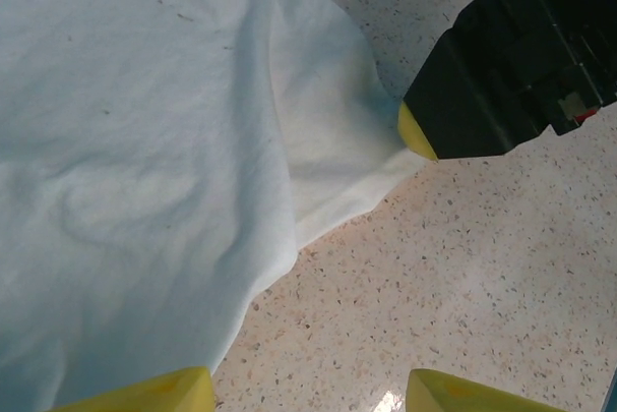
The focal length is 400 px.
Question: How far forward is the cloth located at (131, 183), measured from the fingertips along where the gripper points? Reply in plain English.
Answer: Counting only the direction the gripper points, the cloth is ahead of the jaw tips by 11.2 cm.

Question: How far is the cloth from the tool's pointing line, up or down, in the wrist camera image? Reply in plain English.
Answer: According to the wrist camera, the cloth sits relative to the claw's center line at 1.3 cm up.

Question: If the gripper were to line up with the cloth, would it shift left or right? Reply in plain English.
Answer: From the hand's current position, the cloth is to the left.

